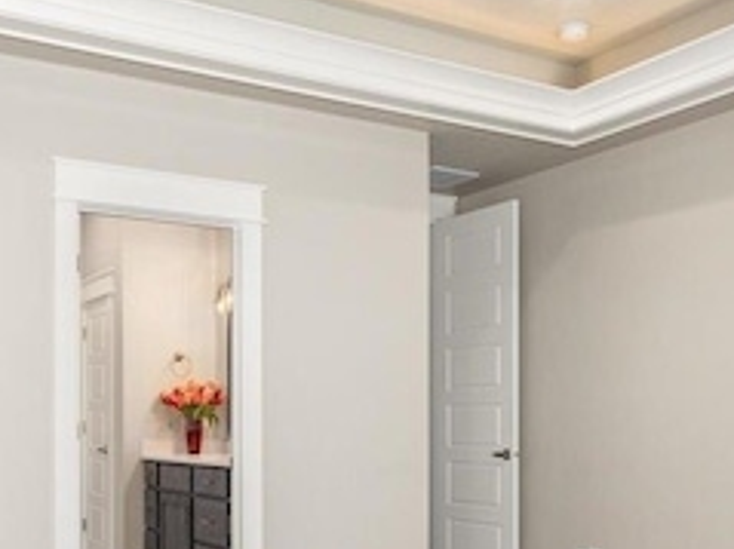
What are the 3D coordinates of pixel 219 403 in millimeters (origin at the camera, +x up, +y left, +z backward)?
(-888, 1002, -6835)

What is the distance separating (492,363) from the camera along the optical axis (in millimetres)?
5967

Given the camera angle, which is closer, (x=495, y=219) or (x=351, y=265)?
(x=351, y=265)

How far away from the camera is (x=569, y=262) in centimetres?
589

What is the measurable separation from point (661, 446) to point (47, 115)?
11.0 feet

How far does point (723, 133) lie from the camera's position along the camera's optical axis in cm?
508

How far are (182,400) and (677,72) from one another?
12.2 ft

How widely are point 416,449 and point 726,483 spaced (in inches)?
59.7

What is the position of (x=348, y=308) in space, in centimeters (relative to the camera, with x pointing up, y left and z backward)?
(-18, 9, -498)

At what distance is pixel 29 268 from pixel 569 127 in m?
2.79

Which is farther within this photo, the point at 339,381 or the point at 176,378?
the point at 176,378

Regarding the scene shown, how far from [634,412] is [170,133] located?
9.07ft

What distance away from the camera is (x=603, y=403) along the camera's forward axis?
5.54m

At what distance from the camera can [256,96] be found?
187 inches

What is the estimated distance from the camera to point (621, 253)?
219 inches

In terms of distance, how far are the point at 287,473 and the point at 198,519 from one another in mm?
1531

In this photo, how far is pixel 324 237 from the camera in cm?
494

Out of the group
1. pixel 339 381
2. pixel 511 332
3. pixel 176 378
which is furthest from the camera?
pixel 176 378

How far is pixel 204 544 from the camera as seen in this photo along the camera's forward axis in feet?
19.3

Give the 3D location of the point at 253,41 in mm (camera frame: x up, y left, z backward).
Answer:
(944, 471, -4358)

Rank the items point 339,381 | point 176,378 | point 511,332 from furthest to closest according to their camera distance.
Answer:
point 176,378 > point 511,332 > point 339,381

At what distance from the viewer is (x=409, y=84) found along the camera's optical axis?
4.78 meters
